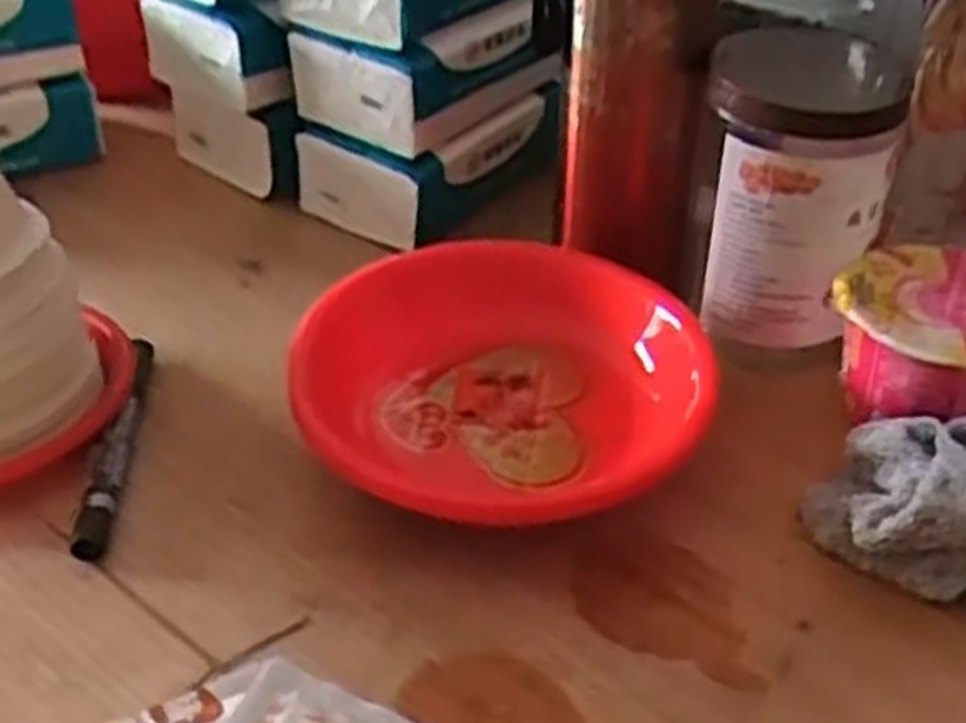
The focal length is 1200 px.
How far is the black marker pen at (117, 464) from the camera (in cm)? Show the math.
Edges: (146, 341), (83, 561)
Actual size across the line of sight ≈ 10.3 cm
Apparent size = √((146 - 83)² + (561 - 341)²) = 229 px
Distance from the camera = focal length · actual size / apparent size = 1200 · 10.3 / 229 = 54.0 cm
